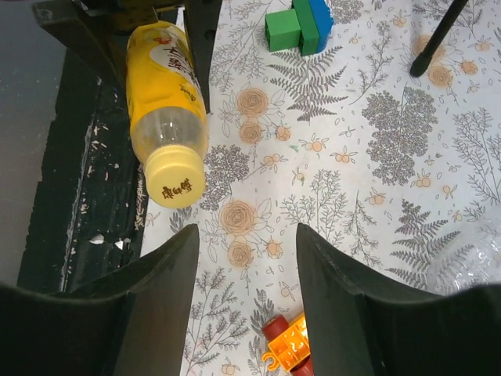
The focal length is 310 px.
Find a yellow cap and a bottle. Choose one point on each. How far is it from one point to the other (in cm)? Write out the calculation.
Yellow cap: pixel (174, 175), depth ≈ 15.1 cm
Bottle: pixel (169, 132), depth ≈ 16.9 cm
Gap across the image ≈ 2.6 cm
Depth gap = 16.9 - 15.1 = 1.8 cm
Total distance = √(gap across the image² + depth gap²) = √(2.6² + 1.8²) = 3.2 cm
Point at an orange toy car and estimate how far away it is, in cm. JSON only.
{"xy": [290, 345], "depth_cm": 30.5}
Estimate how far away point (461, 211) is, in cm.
34.7
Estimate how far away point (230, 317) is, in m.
0.33
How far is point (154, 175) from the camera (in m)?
0.15
